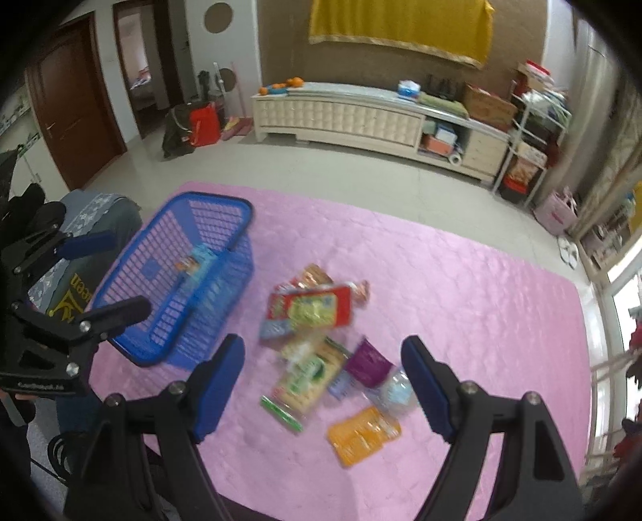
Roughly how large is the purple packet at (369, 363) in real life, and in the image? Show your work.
Real size ≈ 4.8 cm
Opposite edges: (358, 381), (379, 351)
Apparent size = √((379 - 358)² + (381 - 351)²) = 37 px
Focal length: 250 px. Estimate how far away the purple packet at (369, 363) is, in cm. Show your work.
Distance from the camera = focal length · real size / apparent size = 250 · 4.8 / 37 = 32.4 cm
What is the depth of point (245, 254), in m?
0.352
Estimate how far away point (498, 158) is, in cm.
116.1
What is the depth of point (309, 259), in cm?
43.7
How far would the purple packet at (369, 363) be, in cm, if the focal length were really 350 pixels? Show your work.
Distance from the camera = focal length · real size / apparent size = 350 · 4.8 / 37 = 45.4 cm
